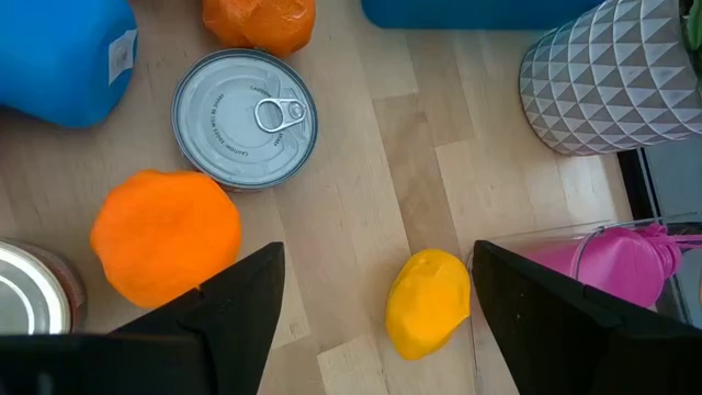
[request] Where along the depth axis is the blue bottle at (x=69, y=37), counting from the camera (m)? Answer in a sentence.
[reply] The range from the camera to the blue bottle at (x=69, y=37) is 0.154 metres.
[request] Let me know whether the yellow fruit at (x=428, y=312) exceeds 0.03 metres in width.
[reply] yes
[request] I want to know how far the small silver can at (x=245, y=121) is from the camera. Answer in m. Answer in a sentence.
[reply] The scene depth at the small silver can at (x=245, y=121) is 0.216 metres.
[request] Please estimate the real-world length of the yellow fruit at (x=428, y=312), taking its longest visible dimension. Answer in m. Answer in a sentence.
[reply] Physically, the yellow fruit at (x=428, y=312) is about 0.074 metres in length.
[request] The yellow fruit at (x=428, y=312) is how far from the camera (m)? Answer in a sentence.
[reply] The distance from the camera to the yellow fruit at (x=428, y=312) is 0.237 metres.
